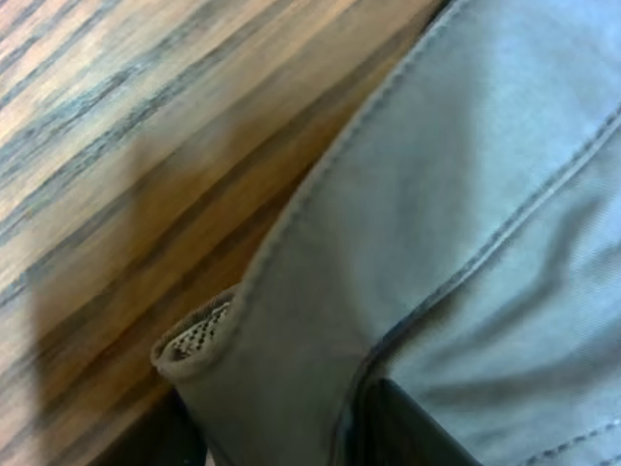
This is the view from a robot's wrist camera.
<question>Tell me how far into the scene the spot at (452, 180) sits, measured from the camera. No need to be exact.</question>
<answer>The camera is 4 in from the spot at (452, 180).</answer>
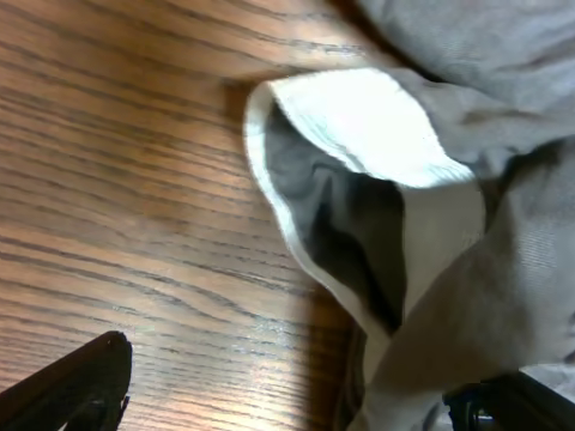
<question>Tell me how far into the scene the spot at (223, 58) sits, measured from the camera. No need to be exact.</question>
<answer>The camera is 5 in from the spot at (223, 58).</answer>
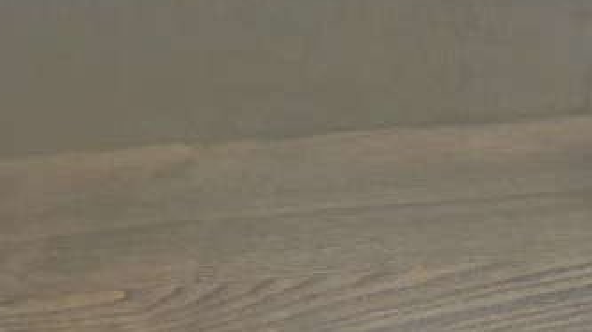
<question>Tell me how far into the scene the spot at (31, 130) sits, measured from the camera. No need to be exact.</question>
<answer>The camera is 24 in from the spot at (31, 130).</answer>
